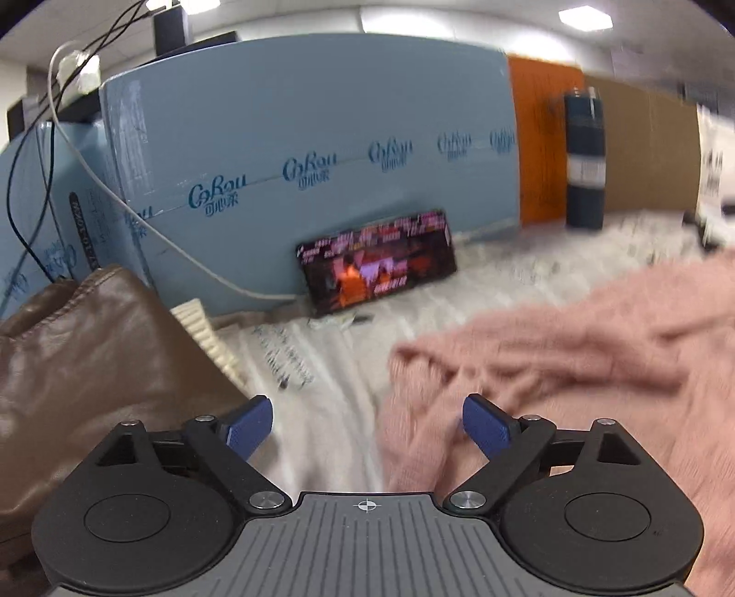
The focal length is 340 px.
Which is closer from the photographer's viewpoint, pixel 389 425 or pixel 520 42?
pixel 389 425

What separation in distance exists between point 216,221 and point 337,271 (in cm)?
12.2

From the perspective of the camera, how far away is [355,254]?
0.325 meters

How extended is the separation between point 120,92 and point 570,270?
464 mm

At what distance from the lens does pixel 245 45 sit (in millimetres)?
215

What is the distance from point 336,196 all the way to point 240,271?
0.113 meters

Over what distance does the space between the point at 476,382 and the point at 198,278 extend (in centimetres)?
24.1

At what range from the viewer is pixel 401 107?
0.307m

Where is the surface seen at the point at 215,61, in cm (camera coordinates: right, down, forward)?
(-13.0, -21.6, 20.9)

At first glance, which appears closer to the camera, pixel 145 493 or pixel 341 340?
pixel 145 493

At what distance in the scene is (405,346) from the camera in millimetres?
201

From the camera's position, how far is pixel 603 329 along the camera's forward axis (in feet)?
0.612

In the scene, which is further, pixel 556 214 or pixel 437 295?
pixel 556 214

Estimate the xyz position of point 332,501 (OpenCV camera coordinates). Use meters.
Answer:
(-0.007, 0.036, 0.060)

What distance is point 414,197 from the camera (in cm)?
35.0

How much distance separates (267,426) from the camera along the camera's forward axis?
0.422 ft

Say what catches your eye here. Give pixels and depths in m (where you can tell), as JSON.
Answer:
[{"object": "cardboard box", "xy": [653, 152]}, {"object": "orange panel", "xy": [542, 138], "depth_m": 0.441}, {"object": "phone", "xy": [379, 260], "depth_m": 0.333}, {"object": "pale blue box", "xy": [299, 138], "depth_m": 0.274}, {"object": "brown leather bag", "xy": [92, 358], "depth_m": 0.156}, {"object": "dark bottle", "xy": [585, 161], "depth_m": 0.394}]

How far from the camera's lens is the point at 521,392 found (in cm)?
17.2
